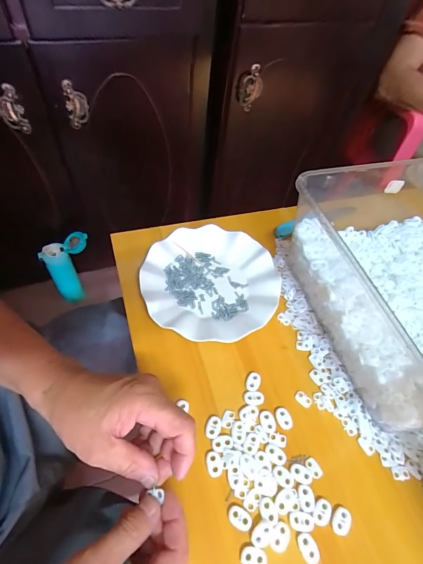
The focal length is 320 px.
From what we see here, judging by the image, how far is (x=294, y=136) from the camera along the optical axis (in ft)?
3.583

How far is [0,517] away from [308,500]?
1.067 ft

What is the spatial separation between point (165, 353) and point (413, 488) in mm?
298

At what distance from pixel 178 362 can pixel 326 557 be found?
0.229 meters

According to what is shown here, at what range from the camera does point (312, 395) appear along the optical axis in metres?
0.374

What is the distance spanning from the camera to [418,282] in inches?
18.03

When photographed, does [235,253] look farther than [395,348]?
Yes

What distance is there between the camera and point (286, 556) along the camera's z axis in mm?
285

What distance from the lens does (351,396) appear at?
372 millimetres

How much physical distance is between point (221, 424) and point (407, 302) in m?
0.290

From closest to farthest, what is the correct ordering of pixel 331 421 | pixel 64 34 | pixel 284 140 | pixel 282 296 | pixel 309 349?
pixel 331 421 → pixel 309 349 → pixel 282 296 → pixel 64 34 → pixel 284 140

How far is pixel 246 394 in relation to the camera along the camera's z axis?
0.364 metres

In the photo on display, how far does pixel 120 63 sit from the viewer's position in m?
0.596

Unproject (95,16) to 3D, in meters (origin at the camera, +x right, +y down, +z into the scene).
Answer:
(-0.188, -0.429, 0.518)

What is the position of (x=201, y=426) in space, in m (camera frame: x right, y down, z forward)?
(-0.010, 0.155, 0.341)

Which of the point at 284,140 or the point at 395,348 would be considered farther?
the point at 284,140

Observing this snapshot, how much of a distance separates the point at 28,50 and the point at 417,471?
806mm

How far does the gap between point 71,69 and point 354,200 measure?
0.558 metres

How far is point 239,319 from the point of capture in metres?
0.411

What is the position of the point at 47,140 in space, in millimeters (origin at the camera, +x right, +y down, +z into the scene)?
(-345, -298, 674)

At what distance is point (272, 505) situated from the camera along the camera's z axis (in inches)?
12.01

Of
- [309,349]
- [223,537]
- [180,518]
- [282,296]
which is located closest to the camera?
[180,518]

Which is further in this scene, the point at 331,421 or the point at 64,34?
the point at 64,34
